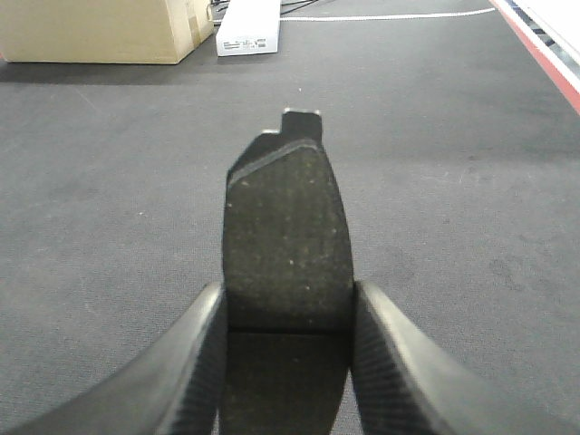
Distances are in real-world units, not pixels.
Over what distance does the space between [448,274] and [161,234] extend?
319 millimetres

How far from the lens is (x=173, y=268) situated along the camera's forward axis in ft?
1.566

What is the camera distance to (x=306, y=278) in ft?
0.394

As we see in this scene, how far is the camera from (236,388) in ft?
0.409

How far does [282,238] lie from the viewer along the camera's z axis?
12.1 cm

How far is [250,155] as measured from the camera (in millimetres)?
130

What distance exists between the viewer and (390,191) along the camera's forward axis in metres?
0.564

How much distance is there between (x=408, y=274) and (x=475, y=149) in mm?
280

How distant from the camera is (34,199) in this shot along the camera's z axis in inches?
23.98

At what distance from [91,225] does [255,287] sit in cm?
49.1

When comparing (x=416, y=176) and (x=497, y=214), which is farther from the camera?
(x=416, y=176)

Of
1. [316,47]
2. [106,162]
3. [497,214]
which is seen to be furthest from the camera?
[316,47]

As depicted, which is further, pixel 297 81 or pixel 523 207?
pixel 297 81

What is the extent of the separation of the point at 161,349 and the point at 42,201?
0.598 metres

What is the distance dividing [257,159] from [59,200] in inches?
22.03

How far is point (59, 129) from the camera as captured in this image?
0.783 m

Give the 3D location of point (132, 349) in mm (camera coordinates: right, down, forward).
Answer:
(-138, 129, 398)

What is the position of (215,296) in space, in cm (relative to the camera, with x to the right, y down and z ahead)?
(-1.9, 2.4, 11.6)

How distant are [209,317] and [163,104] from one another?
79.1cm

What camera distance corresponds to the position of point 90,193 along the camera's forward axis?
61.1cm

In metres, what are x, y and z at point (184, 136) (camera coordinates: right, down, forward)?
(-0.170, -0.110, 0.728)

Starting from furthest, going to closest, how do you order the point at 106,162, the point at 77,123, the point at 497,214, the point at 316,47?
the point at 316,47 > the point at 77,123 > the point at 106,162 > the point at 497,214

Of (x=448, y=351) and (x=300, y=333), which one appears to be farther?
(x=448, y=351)
